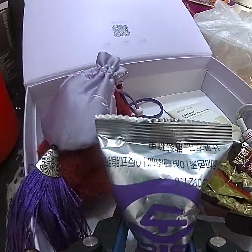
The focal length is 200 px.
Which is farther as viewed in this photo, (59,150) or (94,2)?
(94,2)

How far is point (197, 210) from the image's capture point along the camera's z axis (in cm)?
7.4

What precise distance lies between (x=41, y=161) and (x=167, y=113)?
0.505 ft

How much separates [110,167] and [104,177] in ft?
0.147

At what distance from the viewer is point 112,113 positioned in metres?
0.123

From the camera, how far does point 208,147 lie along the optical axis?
85mm

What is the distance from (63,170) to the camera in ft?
0.390

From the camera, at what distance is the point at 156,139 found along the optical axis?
8.6 cm

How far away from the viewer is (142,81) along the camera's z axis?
0.223m

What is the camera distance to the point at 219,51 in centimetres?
22.6

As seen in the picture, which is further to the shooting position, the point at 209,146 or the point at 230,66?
the point at 230,66

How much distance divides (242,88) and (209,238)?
0.593 feet

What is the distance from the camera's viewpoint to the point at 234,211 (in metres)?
0.090

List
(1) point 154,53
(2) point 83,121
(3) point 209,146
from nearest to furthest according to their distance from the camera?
(3) point 209,146
(2) point 83,121
(1) point 154,53

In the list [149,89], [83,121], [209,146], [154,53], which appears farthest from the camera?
[149,89]

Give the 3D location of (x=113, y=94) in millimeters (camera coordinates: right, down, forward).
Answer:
(-9, -21, 131)

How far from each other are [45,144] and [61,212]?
6.1cm

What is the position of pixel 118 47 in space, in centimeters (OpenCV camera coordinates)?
(-1.0, -8.4, 20.3)

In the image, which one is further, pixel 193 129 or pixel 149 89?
pixel 149 89

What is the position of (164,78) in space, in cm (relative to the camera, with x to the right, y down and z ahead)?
(4.4, -5.7, 23.1)

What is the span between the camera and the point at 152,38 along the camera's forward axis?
216 millimetres

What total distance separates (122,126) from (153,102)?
160 mm
